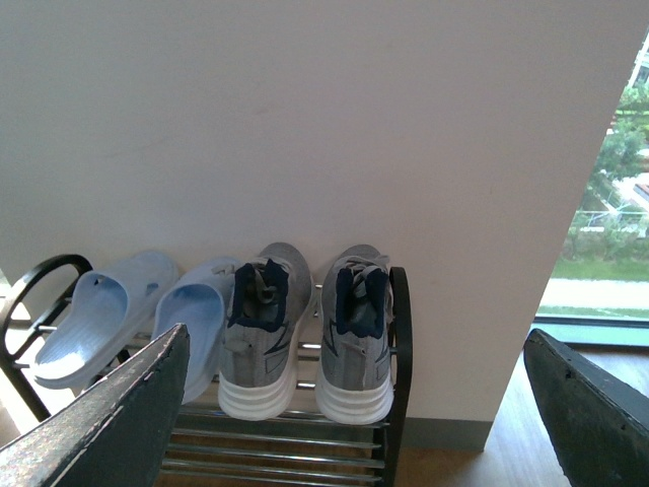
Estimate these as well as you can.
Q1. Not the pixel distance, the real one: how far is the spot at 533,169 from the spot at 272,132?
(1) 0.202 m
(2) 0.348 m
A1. (2)

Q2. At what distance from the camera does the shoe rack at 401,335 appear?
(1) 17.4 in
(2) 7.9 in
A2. (1)

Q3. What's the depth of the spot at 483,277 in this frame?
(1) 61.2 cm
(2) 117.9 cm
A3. (1)

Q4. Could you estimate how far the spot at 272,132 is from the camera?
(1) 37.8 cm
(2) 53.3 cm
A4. (2)

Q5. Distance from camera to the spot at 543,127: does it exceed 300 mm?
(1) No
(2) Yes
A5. (2)

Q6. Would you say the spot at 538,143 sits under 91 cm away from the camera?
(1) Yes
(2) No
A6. (1)

